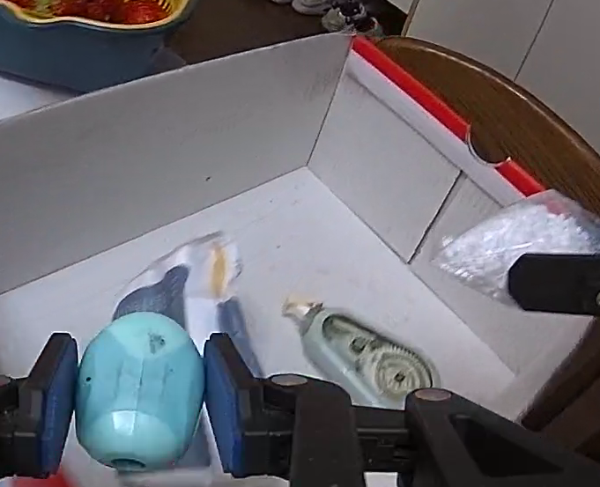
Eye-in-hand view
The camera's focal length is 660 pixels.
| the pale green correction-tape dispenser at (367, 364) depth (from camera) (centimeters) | 34.2 |
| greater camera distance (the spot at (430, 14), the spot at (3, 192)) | spot at (430, 14) |
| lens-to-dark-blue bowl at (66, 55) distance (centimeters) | 39.1 |
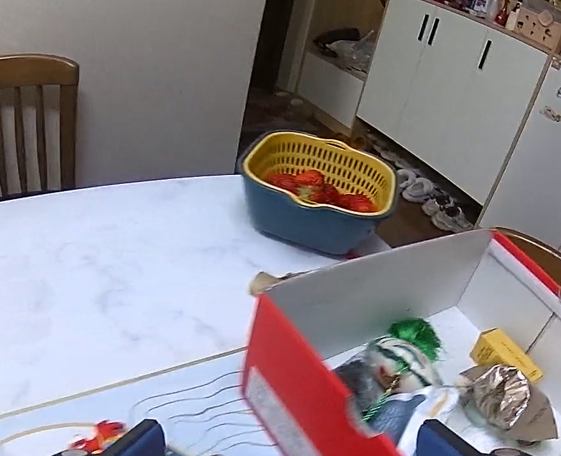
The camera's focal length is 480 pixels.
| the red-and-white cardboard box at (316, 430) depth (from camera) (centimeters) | 27.8 |
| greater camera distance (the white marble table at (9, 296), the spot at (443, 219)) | spot at (443, 219) |
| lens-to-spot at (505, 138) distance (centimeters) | 194.6 |
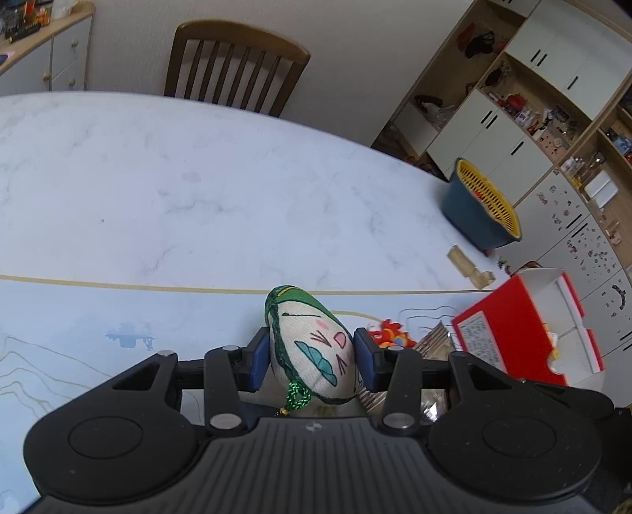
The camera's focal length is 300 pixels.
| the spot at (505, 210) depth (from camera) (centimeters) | 51.6 |
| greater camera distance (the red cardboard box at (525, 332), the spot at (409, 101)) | spot at (409, 101) |
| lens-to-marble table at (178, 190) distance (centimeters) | 26.7 |
